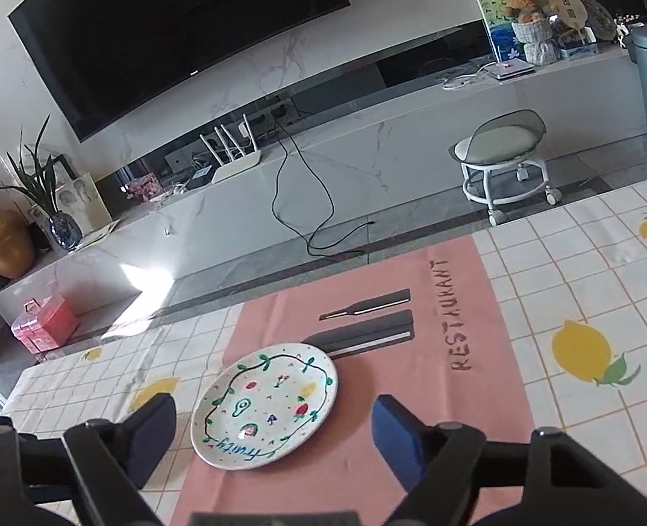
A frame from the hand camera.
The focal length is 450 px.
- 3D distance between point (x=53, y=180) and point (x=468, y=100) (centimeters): 169
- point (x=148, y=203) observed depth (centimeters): 172
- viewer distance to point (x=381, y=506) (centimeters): 26
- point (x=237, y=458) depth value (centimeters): 33
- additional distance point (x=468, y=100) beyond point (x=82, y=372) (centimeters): 71
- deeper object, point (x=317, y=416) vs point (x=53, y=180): point (x=53, y=180)
